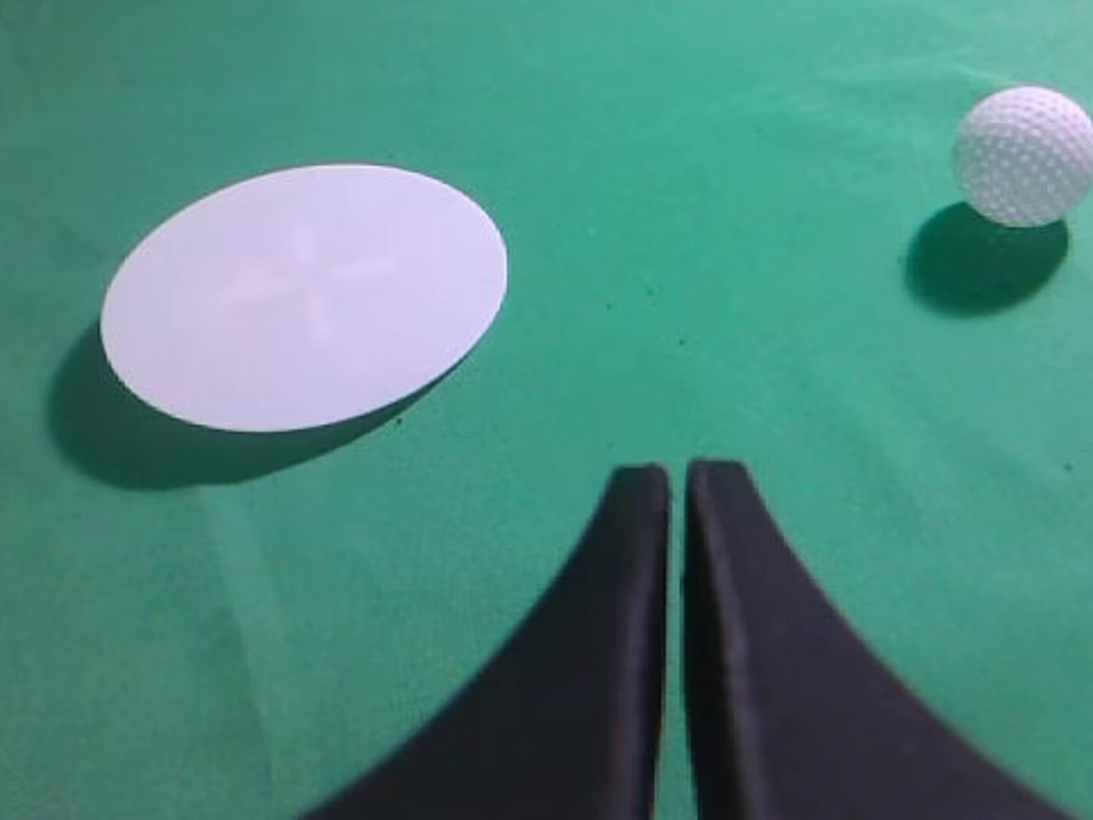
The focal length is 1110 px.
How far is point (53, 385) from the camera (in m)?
0.339
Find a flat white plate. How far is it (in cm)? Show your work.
Location: (301, 296)
Endpoints: (106, 359), (501, 236)
Apparent size = sqrt((501 - 106)**2 + (359 - 236)**2) = 414 px
True size ~ 11.9 cm
Depth = focal length * true size / apparent size = 1110 * 11.9 / 414 = 31.9 cm
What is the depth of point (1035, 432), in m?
0.275
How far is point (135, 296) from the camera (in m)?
0.345
